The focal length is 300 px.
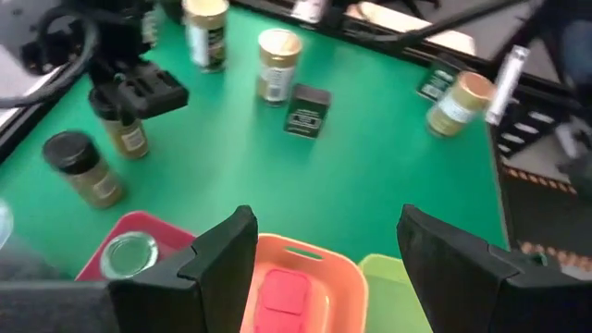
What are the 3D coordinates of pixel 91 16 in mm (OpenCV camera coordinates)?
(-166, -122, 236)

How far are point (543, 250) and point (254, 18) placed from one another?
5.902ft

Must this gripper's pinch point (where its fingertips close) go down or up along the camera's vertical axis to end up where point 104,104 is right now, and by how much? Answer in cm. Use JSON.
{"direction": "up", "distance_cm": 9.2}

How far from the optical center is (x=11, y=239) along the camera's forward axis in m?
0.24

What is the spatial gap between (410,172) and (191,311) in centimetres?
49.6

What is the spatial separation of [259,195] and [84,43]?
0.26 m

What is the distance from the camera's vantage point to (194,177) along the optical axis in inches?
16.64

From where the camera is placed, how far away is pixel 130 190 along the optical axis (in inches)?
15.56

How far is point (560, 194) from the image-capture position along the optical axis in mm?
1760

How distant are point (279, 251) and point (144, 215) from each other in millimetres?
151

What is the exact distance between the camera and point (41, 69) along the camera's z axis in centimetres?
23.2

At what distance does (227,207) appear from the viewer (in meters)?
0.41

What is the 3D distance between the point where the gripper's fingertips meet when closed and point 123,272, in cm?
21.8

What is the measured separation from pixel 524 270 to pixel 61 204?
46.0 cm

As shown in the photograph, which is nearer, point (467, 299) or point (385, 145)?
point (467, 299)

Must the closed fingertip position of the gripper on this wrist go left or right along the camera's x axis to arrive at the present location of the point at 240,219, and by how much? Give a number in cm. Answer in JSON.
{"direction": "left", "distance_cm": 2.8}

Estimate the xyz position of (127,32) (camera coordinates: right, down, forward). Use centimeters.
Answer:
(-15.3, -12.2, 26.4)

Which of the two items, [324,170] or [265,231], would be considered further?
[324,170]

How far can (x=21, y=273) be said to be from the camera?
26.5 cm

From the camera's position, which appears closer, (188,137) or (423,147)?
(188,137)

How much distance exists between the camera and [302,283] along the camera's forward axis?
294mm

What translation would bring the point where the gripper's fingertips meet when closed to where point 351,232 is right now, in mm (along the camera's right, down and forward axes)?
(66, 71, 318)

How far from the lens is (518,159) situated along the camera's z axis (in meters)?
1.84

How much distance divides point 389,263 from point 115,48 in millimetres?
367

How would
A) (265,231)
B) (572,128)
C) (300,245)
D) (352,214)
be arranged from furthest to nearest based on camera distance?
(572,128) → (352,214) → (265,231) → (300,245)

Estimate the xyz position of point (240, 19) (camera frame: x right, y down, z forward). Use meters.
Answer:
(-0.120, -0.309, 0.616)

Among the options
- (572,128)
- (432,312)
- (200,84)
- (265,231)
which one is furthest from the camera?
(572,128)
